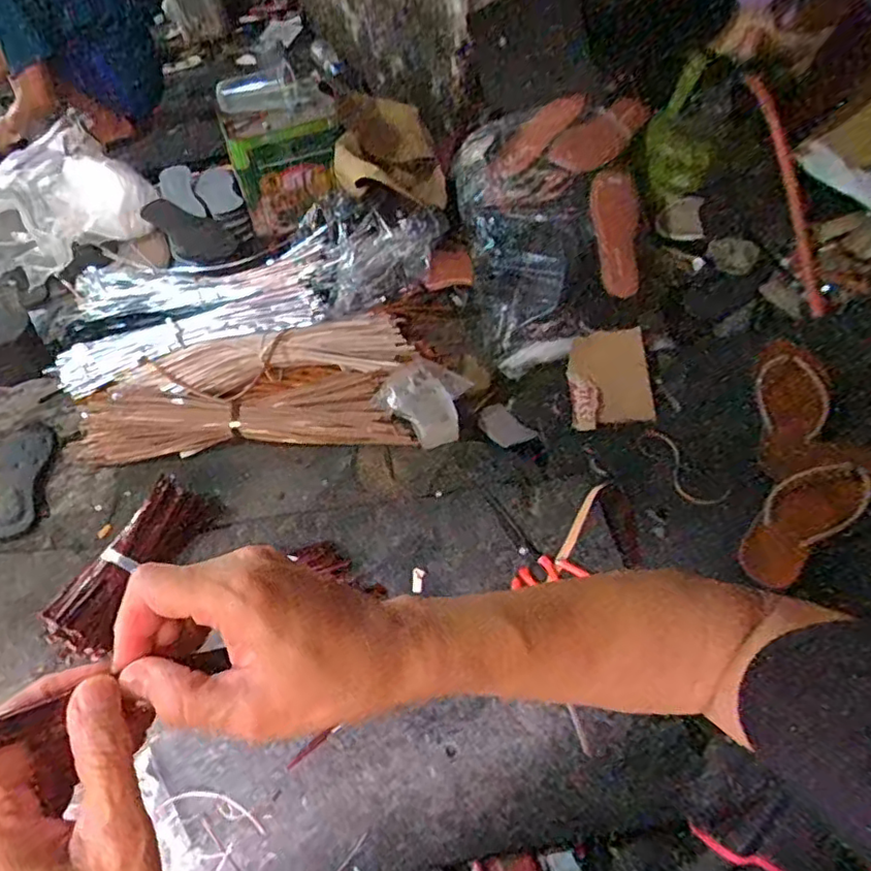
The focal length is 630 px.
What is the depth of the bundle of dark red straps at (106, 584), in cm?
85.1
